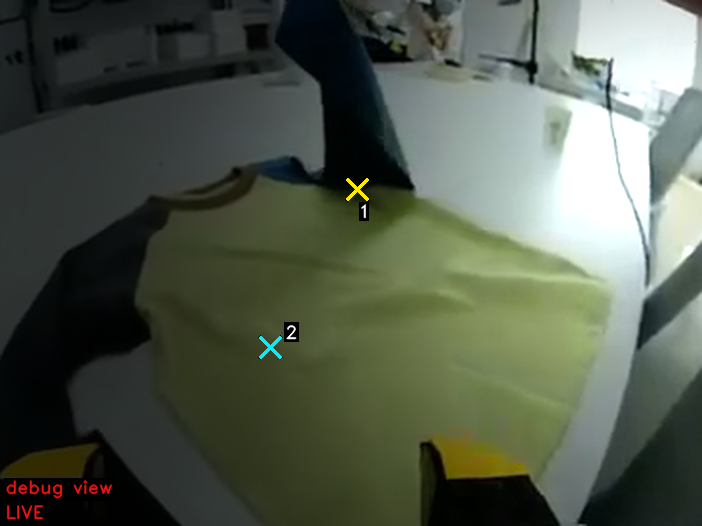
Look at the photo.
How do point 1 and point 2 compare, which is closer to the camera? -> point 2
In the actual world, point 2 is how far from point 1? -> approx. 26.2 centimeters
